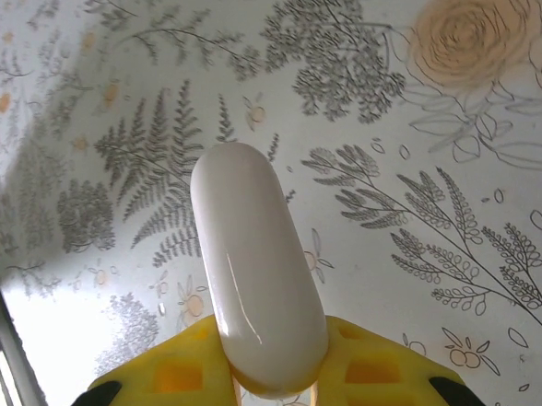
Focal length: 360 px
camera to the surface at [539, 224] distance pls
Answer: Approximately 11.1 centimetres.
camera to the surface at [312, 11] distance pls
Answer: Approximately 16.3 centimetres.
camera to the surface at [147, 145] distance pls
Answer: Approximately 21.5 centimetres.
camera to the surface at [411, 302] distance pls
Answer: Approximately 12.8 centimetres.
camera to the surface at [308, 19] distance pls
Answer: Approximately 16.4 centimetres.
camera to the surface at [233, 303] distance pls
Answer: Approximately 7.4 centimetres.
